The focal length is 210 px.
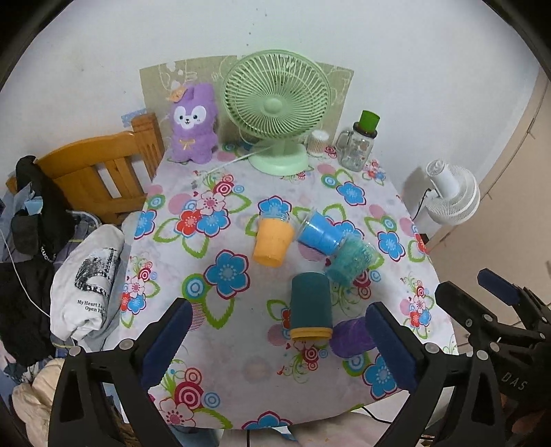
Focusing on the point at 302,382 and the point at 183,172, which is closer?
the point at 302,382

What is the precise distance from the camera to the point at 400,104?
52.0cm

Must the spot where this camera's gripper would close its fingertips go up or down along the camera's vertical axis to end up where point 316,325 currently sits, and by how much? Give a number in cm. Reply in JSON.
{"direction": "down", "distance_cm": 9.1}

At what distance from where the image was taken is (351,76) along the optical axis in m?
0.452

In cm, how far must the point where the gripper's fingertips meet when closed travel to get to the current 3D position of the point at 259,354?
23.5

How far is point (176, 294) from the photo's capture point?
0.345 meters

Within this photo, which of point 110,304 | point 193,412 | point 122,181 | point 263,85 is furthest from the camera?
point 122,181

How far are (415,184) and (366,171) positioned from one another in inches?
19.49

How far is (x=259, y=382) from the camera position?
281 millimetres

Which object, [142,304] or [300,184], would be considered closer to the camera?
[142,304]

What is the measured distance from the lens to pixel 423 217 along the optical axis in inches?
44.80

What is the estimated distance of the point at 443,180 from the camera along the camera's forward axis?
606mm

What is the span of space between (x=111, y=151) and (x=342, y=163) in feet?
2.428

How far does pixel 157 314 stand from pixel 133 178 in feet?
1.804

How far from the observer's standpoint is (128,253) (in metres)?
0.545

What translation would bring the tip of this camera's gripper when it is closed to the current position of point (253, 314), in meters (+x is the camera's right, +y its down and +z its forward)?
(-0.040, 0.093, 0.214)

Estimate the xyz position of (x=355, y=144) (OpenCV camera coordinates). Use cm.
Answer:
(22.0, -26.7, 52.1)

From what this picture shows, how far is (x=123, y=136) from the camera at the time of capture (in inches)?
17.84

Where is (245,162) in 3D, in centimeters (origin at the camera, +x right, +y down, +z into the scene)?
(-9.0, -21.6, 55.9)

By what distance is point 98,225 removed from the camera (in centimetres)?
67.1

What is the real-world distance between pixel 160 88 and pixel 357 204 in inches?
24.94

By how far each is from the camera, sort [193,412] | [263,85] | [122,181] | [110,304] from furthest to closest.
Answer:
[122,181] → [110,304] → [263,85] → [193,412]

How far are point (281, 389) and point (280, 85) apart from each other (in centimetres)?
51.3

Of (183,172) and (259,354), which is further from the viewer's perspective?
(183,172)

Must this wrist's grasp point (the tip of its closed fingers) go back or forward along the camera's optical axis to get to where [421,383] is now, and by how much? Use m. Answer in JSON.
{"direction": "back", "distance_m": 0.084}

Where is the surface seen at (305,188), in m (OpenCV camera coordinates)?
(0.073, -0.129, 0.523)

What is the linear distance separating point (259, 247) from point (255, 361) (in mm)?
195
